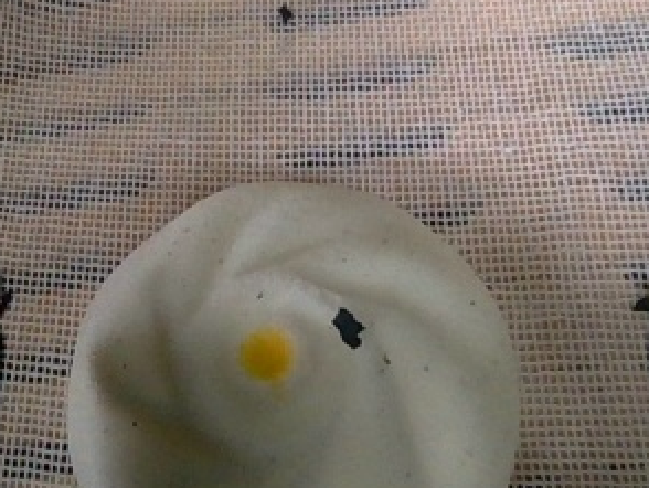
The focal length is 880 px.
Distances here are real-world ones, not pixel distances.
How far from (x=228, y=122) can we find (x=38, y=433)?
58 millimetres

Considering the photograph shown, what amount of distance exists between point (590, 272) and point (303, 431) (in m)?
0.06

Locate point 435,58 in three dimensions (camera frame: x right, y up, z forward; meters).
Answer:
(0.019, 0.032, 0.151)

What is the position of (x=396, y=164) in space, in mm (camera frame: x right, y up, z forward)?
(12, 13, 146)

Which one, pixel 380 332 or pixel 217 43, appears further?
pixel 217 43

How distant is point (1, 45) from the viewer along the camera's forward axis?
146 millimetres

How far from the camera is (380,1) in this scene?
0.15 m

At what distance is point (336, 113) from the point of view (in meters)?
0.15

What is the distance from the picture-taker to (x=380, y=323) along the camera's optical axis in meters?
0.10

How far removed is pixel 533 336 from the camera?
13.5 centimetres

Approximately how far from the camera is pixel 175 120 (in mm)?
148

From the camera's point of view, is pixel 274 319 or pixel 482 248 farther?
pixel 482 248

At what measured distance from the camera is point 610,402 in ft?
0.43

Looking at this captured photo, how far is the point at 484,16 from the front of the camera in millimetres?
153

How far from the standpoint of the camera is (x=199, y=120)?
0.15 m

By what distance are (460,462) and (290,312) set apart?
0.082ft

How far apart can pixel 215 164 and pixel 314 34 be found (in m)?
0.03

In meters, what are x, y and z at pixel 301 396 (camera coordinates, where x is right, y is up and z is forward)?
(-0.003, -0.016, 0.098)

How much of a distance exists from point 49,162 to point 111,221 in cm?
1.6

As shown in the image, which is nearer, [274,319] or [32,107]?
[274,319]
